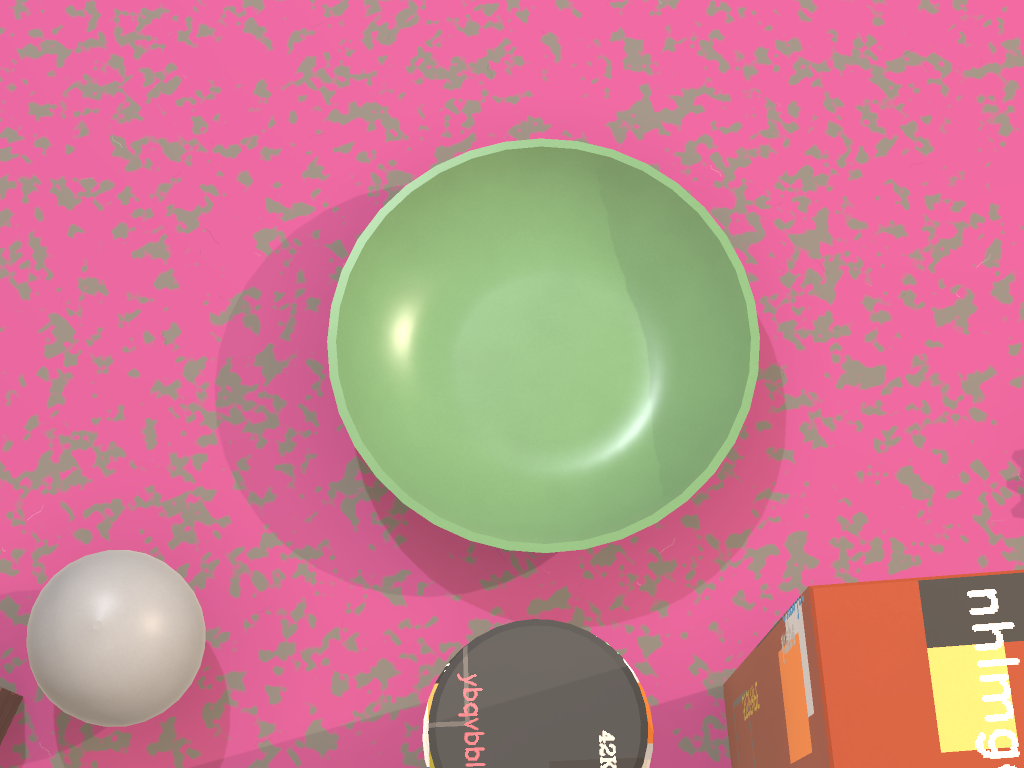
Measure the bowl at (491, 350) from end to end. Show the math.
Real size ≈ 14.5 cm
Endpoints: (329, 365), (757, 326)
Size in the image = sqrt((757 - 329)^2 + (365 - 326)^2) = 430 px
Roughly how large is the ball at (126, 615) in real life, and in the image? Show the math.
Real size ≈ 5.5 cm
Endpoints: (75, 717), (155, 558)
Size in the image = sqrt((155 - 75)^2 + (717 - 558)^2) = 178 px
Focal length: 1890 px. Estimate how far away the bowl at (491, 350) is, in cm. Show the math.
Distance from the camera = focal length * real size / size in the image = 1890 * 14.5 / 430 = 63.7 cm
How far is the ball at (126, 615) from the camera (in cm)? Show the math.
Distance from the camera = focal length * real size / size in the image = 1890 * 5.5 / 178 = 58.4 cm
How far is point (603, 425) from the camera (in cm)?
65.2
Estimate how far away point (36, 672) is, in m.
0.595
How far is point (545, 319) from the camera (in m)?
0.663
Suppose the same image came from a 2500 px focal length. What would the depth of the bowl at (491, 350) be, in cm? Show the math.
Distance from the camera = focal length * real size / size in the image = 2500 * 14.5 / 430 = 84.3 cm
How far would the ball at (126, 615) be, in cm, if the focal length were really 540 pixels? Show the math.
Distance from the camera = focal length * real size / size in the image = 540 * 5.5 / 178 = 16.7 cm
